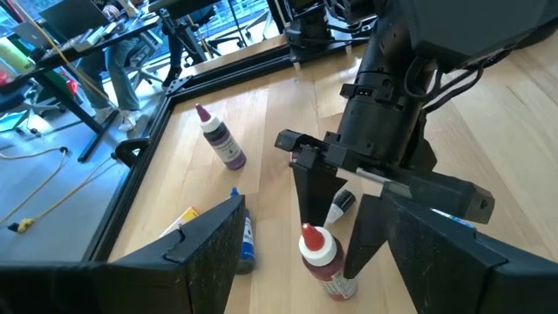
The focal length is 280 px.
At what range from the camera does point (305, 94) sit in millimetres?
527

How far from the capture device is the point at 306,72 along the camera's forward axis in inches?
22.64

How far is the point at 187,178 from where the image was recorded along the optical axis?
1.588ft

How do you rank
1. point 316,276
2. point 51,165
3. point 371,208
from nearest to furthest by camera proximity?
point 371,208 < point 316,276 < point 51,165

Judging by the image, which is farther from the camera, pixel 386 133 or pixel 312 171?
pixel 312 171

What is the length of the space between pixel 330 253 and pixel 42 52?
274.4 cm

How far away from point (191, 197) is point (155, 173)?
0.125 meters

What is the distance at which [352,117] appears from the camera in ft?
0.692

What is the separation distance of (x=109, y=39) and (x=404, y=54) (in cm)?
213.3

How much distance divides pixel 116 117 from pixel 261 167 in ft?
10.897

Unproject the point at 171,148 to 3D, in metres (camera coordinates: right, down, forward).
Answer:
(-0.221, -0.022, 0.564)

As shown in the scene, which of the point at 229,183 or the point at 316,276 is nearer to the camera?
the point at 316,276

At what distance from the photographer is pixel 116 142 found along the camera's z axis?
109.95 inches

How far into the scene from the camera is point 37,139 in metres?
3.490

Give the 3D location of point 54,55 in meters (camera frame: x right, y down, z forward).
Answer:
(-1.572, -0.724, 1.932)

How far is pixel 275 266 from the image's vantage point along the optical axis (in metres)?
0.323

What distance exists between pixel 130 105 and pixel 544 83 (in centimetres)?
328.7

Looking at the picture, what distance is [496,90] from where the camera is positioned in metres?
0.379

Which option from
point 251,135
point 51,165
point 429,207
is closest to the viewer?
point 429,207

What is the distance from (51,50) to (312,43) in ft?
7.652

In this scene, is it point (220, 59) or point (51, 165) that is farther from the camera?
point (51, 165)

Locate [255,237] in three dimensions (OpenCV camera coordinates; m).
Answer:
(-0.032, 0.099, 0.358)

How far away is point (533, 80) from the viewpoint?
0.369 m
